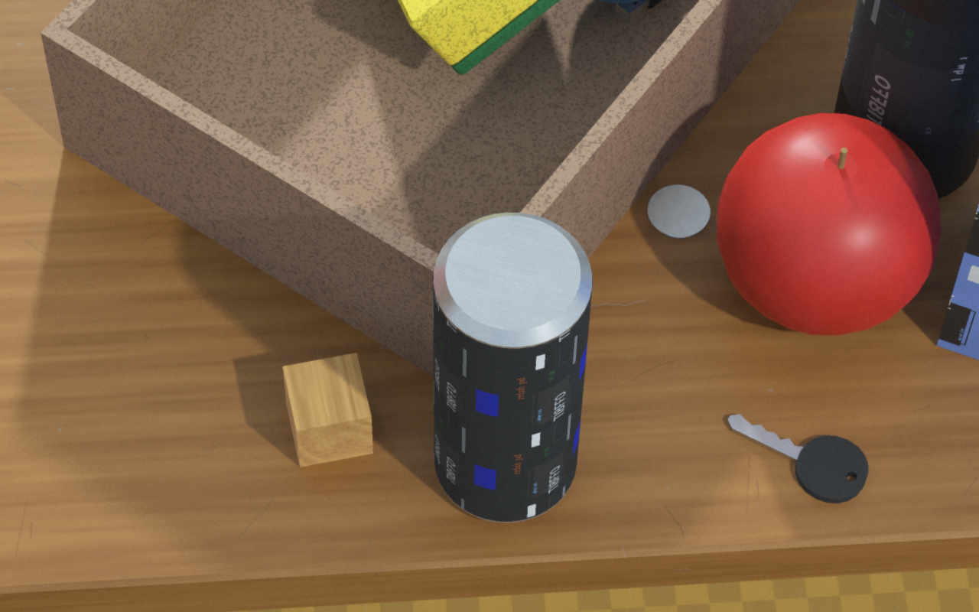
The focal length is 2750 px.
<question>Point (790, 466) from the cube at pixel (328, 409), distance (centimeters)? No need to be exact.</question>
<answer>17 centimetres</answer>
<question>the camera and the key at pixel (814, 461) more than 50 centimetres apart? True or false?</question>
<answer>true</answer>
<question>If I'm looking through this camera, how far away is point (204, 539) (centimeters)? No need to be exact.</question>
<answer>101 centimetres</answer>
